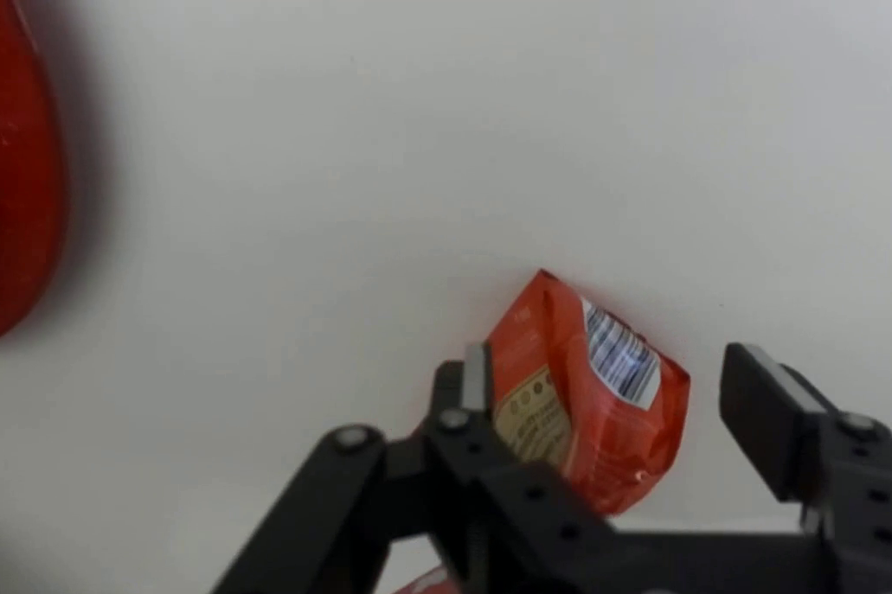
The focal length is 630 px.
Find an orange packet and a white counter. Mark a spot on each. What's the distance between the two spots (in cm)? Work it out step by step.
Orange packet: at (619, 433), depth: about 19.5 cm
White counter: at (280, 260), depth: about 25.0 cm
Gap in the image plane: about 13.5 cm
Depth gap = 25.0 - 19.5 = 5.5 cm
Distance = sqrt(gap in the image plane^2 + depth gap^2) = sqrt(13.5^2 + 5.5^2) = 14.6 cm
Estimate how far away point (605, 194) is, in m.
0.215
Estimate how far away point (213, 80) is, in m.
0.216
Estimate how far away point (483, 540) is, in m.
0.105
